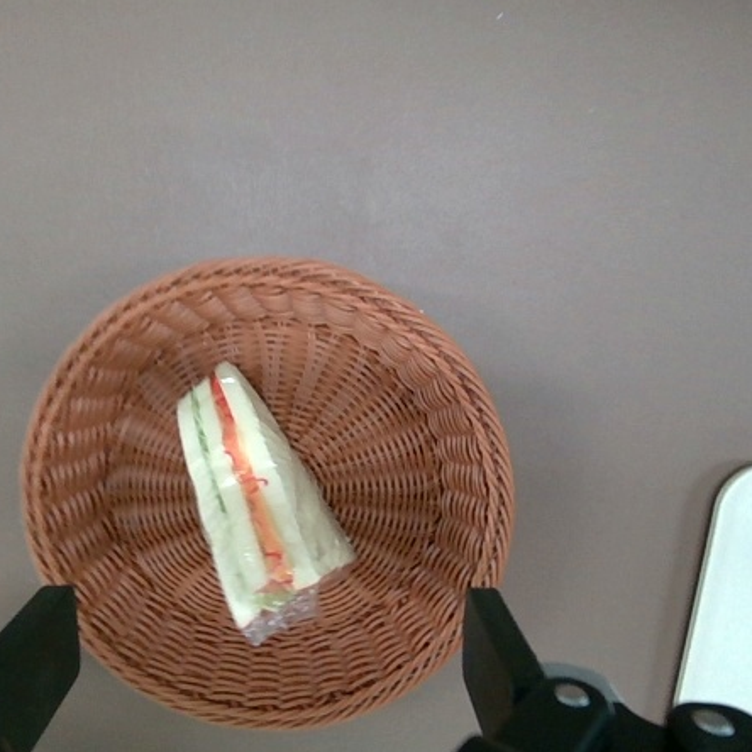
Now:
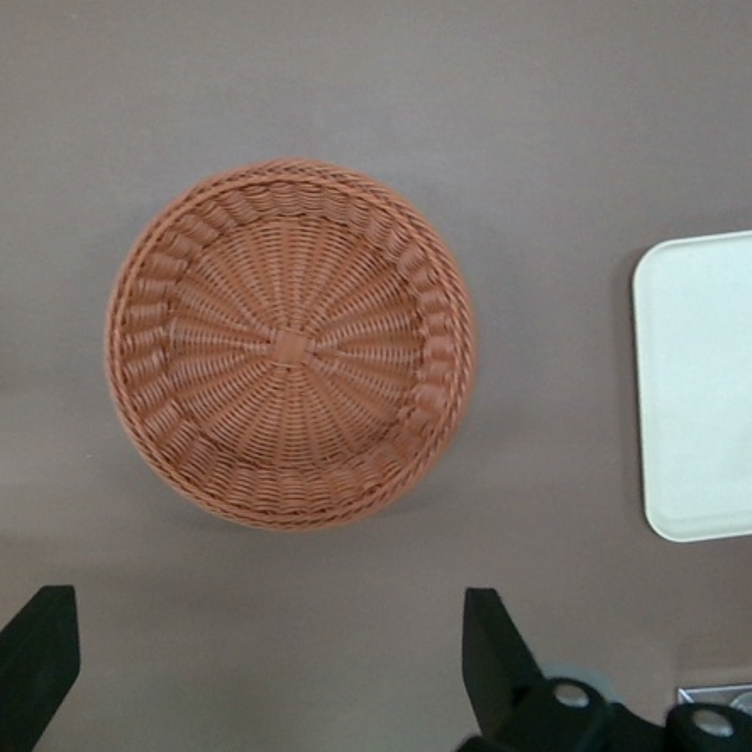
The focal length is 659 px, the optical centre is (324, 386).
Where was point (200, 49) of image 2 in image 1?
[240, 81]
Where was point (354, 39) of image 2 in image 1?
[442, 116]
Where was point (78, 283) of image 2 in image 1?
[18, 340]
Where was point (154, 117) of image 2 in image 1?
[161, 154]
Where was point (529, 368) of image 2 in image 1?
[561, 573]
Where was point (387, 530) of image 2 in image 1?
[339, 725]
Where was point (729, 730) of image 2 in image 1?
on the gripper
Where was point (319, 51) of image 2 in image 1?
[393, 120]
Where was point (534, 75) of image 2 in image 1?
[659, 216]
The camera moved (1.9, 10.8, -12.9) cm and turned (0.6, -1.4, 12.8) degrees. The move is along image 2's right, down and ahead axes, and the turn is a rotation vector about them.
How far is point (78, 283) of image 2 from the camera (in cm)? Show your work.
Same point in image 1: (18, 340)
Lens distortion: small
With the camera's turn undone = (18, 340) rotated by (-0.6, 1.4, -12.8) degrees = (35, 414)
Parallax in y = 414 - 283 = 131 px
Pixels from centre = 414 - 386 = 28 px
Depth = (focal length * move down - pixels from centre * move ahead) / parallax = (659 * 10.8 - 28 * (-12.9)) / 131 = (7117.2 - (-361.2)) / 131 = 7478.4 / 131 = 57.1 cm
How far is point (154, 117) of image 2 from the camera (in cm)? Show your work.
Same point in image 1: (161, 154)
Lens distortion: small
With the camera's turn undone = (161, 154) rotated by (-0.6, 1.4, -12.8) degrees = (132, 203)
Parallax in y = 203 - 117 = 86 px
Pixels from centre = 203 - 386 = -183 px
Depth = (focal length * move down - pixels from centre * move ahead) / parallax = (659 * 10.8 - (-183) * (-12.9)) / 86 = (7117.2 - 2360.7) / 86 = 4756.5 / 86 = 55.3 cm
